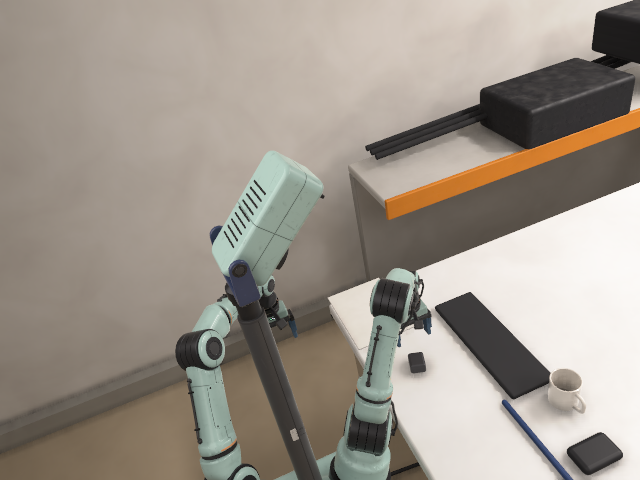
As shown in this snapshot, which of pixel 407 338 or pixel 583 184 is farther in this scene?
pixel 583 184

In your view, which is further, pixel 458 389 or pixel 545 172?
pixel 545 172

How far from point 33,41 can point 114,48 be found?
271 mm

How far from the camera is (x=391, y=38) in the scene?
7.665 ft

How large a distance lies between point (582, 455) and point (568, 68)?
1707mm

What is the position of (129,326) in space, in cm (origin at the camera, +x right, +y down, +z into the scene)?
(-96.0, 43.6, 262.7)

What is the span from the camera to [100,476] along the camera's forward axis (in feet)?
8.007

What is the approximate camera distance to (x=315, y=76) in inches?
90.66

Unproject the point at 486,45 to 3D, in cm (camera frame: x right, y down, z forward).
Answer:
(80.6, -94.1, 252.3)

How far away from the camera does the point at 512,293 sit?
6.119 feet

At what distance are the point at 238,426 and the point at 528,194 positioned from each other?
191.2 centimetres

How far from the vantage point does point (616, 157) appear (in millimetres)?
2876

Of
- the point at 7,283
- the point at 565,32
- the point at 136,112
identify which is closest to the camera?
the point at 136,112

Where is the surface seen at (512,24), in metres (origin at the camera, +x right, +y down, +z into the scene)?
(0.928, -1.039, 2.514)

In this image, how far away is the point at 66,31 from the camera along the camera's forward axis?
1890 millimetres

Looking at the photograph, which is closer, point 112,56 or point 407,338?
point 407,338

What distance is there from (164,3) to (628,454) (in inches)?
81.99

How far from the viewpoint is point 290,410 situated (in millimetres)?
1058

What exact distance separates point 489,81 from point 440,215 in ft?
2.363

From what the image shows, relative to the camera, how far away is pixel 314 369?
2.727 metres

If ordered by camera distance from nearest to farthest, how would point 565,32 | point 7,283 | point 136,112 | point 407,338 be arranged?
point 407,338 < point 136,112 < point 7,283 < point 565,32

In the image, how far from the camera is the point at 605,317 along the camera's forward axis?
1.705m

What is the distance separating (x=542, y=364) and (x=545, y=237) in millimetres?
669
